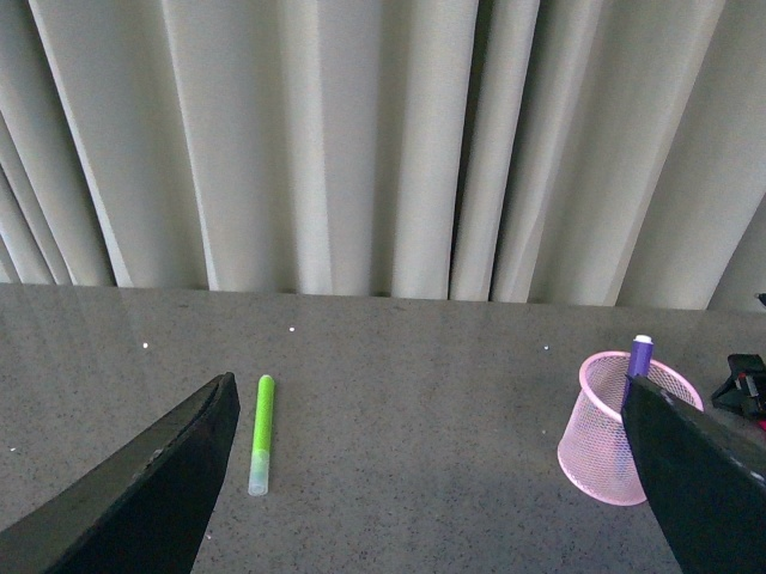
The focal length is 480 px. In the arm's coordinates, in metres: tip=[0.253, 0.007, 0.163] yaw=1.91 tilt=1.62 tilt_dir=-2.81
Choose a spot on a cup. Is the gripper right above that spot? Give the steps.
Cup: pixel (601, 449)
Going straight down, the gripper lands: below the picture
Error right in the picture ≈ 0.172 m
Error up in the picture ≈ 0.197 m
Picture right, in the arm's axes = (cos(yaw), sin(yaw)) = (cos(1.91), sin(1.91)) = (-0.333, 0.943)
Picture up, in the arm's axes = (-sin(yaw), cos(yaw)) = (-0.943, -0.333)
Move = error right · picture right + error up · picture up = 0.172 · (-0.333, 0.943) + 0.197 · (-0.943, -0.333) = (-0.243, 0.097) m
New position = tip + move = (0.253, 0.007) + (-0.243, 0.097) = (0.010, 0.104) m
Length of the move = √((-0.243)² + 0.097²) = 0.262 m
Lined up (within 0.02 m)? 0.262 ≥ 0.02, so no
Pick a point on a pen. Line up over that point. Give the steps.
Pen: pixel (638, 359)
Going straight down, the gripper lands: below the picture
Error right in the picture ≈ 0.209 m
Error up in the picture ≈ 0.243 m
Picture right, in the arm's axes = (cos(yaw), sin(yaw)) = (cos(1.91), sin(1.91)) = (-0.333, 0.943)
Picture up, in the arm's axes = (-sin(yaw), cos(yaw)) = (-0.943, -0.333)
Move = error right · picture right + error up · picture up = 0.209 · (-0.333, 0.943) + 0.243 · (-0.943, -0.333) = (-0.299, 0.116) m
New position = tip + move = (0.253, 0.007) + (-0.299, 0.116) = (-0.046, 0.123) m
Length of the move = √((-0.299)² + 0.116²) = 0.321 m
Already lined up (within 0.02 m)? 0.321 ≥ 0.02, so no
